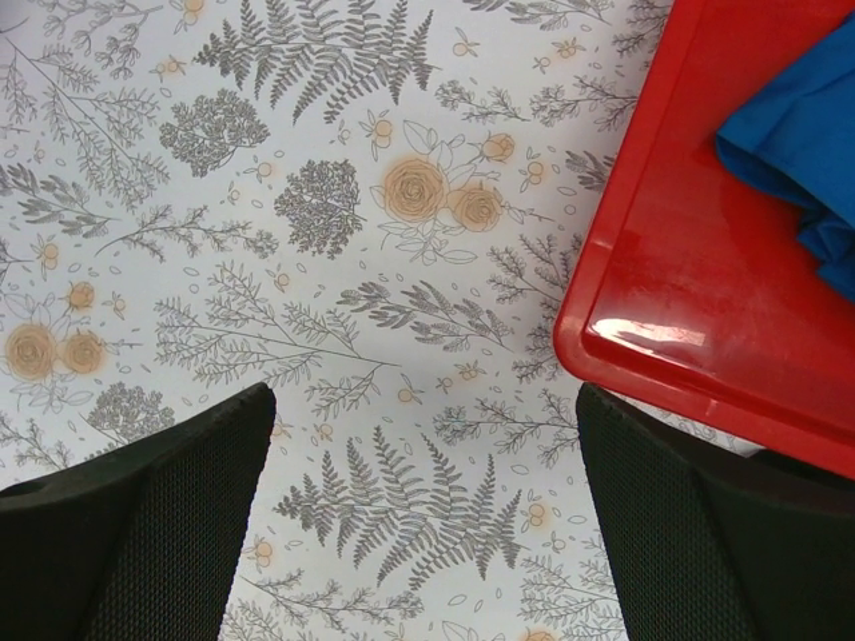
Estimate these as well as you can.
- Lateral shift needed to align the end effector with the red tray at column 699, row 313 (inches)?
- Right: 6.2 inches
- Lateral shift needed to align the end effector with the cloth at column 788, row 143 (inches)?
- Right: 7.1 inches
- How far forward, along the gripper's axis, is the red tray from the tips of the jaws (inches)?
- 4.7 inches
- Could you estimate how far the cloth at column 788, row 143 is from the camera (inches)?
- 10.1 inches
